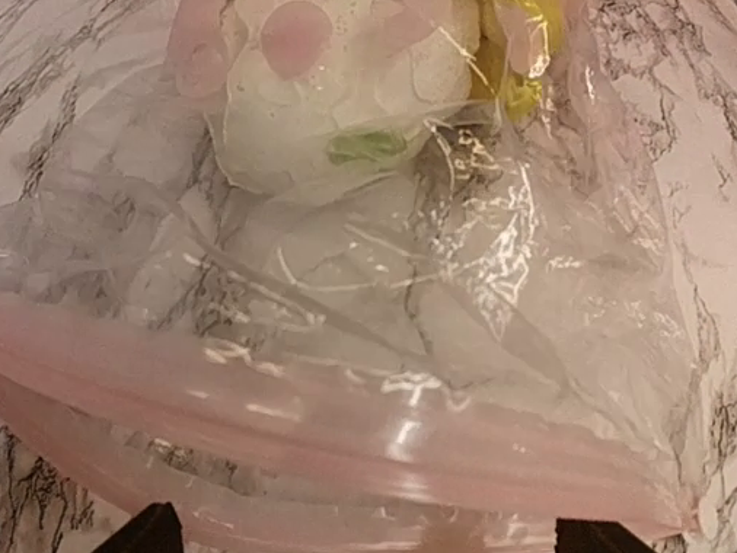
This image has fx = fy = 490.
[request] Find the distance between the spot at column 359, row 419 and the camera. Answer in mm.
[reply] 153 mm
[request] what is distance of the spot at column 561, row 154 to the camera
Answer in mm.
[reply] 208 mm
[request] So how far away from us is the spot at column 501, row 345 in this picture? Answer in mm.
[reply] 165 mm
